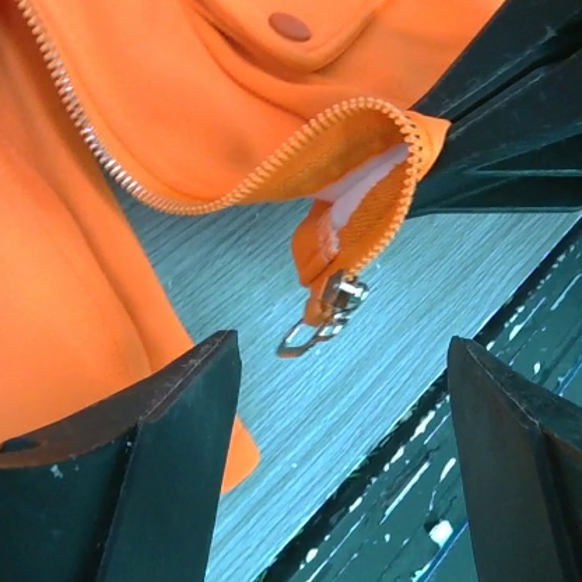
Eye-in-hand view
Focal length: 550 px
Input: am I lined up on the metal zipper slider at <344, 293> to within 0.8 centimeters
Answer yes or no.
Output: No.
